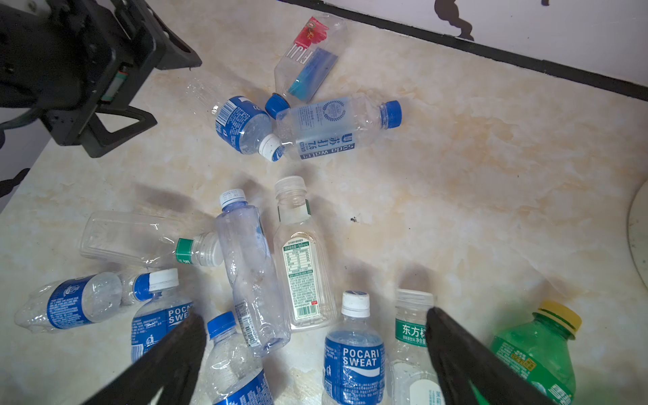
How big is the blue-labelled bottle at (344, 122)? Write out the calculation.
Actual span: about 15.8 cm
Edges: (279, 138), (401, 110)
Apparent span = sqrt((401 - 279)^2 + (138 - 110)^2) = 125 px
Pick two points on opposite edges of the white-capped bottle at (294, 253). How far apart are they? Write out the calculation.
Actual span: about 5.7 cm
Edges: (274, 257), (324, 248)
Apparent span = sqrt((324 - 274)^2 + (257 - 248)^2) = 51 px
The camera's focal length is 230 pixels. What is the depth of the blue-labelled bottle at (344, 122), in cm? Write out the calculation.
Depth = focal length * actual span / apparent span = 230 * 15.8 / 125 = 29.1 cm
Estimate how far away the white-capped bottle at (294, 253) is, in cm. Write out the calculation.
Depth = focal length * actual span / apparent span = 230 * 5.7 / 51 = 25.7 cm
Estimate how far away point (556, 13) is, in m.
0.305
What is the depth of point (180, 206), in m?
0.343
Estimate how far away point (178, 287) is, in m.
0.294
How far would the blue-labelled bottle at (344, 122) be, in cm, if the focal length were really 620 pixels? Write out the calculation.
Depth = focal length * actual span / apparent span = 620 * 15.8 / 125 = 78.4 cm
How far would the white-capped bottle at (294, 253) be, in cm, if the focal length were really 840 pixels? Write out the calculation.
Depth = focal length * actual span / apparent span = 840 * 5.7 / 51 = 93.9 cm
